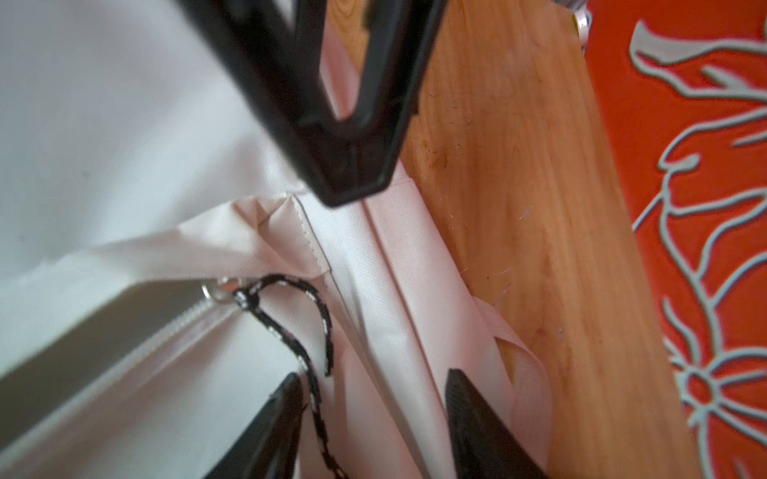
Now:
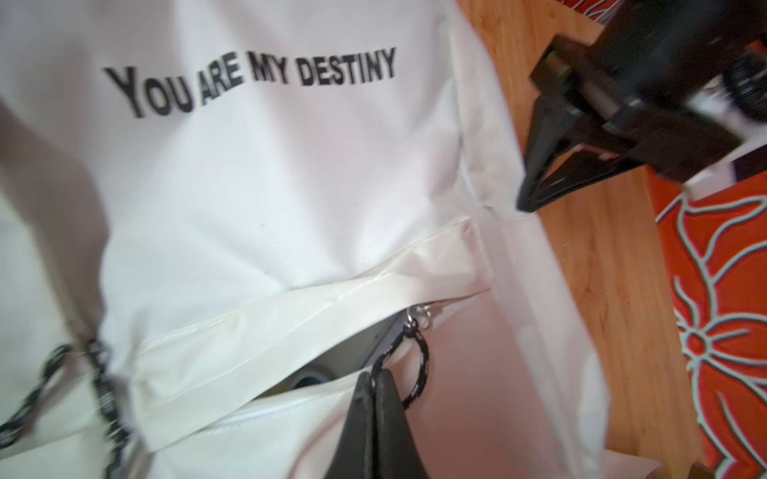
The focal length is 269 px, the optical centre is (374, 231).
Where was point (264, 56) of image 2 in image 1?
out of view
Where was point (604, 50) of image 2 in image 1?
out of view
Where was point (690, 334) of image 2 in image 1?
[690, 375]
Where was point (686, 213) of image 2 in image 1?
[669, 216]
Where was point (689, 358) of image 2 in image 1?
[692, 408]
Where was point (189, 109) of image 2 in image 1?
out of view
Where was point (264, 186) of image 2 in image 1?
out of view
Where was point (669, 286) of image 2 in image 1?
[656, 310]
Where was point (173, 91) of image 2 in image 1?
out of view
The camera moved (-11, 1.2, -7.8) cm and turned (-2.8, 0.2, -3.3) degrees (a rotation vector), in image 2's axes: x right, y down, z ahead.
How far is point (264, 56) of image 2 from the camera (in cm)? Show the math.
In image 1: out of view, so can't triangulate
Depth by eye ≈ 15.7 cm
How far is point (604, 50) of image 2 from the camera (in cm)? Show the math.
In image 1: out of view, so can't triangulate
Depth by eye ≈ 14.3 cm
